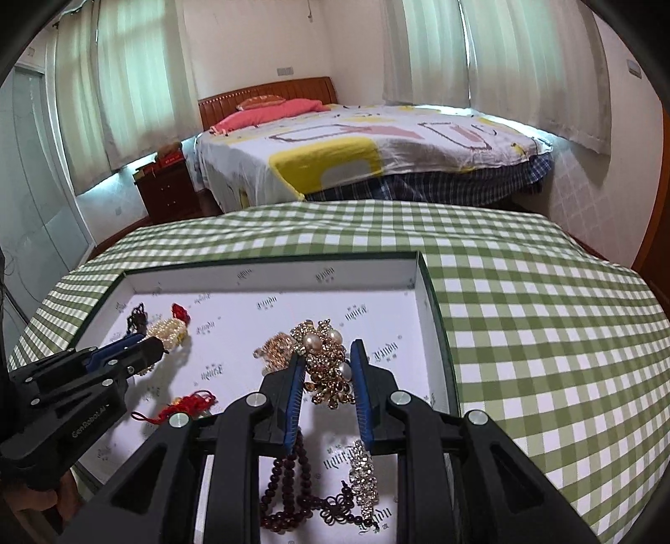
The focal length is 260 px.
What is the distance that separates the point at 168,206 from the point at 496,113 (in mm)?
2416

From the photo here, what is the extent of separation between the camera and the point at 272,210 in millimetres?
392

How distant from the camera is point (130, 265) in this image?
32.6cm

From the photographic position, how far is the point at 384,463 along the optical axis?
0.370ft

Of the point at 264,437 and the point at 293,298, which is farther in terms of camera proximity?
the point at 293,298

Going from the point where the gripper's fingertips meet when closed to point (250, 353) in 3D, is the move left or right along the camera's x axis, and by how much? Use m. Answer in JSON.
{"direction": "left", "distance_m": 0.058}

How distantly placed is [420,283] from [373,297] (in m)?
0.040

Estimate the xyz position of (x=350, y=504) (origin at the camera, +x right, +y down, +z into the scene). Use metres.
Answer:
(0.012, 0.108, 0.093)

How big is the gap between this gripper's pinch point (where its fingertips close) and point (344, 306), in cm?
7.9

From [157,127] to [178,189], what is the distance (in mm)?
683

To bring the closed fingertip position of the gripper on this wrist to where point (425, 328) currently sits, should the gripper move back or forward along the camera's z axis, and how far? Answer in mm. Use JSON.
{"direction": "forward", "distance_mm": 36}

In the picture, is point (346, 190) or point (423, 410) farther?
point (346, 190)

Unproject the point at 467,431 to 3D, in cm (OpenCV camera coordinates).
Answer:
(4.2, 4.3, 6.0)

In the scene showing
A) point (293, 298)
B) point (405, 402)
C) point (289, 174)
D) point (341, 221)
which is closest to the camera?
point (405, 402)

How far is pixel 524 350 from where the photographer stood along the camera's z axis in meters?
0.146

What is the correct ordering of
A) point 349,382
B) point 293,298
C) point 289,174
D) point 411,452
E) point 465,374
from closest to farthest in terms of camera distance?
point 411,452 < point 349,382 < point 465,374 < point 293,298 < point 289,174

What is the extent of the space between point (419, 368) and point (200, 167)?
2110mm

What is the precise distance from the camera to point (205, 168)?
4.504 feet

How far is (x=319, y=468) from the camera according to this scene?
115 millimetres

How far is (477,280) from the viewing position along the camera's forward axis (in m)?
0.205

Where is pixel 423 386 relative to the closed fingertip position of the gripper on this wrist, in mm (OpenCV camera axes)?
(59, 25, 14)

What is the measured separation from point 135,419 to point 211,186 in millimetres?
1498

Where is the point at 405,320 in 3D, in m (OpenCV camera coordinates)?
(0.059, 0.024, 0.184)

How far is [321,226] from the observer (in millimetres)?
292

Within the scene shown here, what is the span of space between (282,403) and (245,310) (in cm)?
14.8

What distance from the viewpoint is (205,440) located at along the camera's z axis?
6.3 cm

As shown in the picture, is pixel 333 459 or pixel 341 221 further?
pixel 341 221
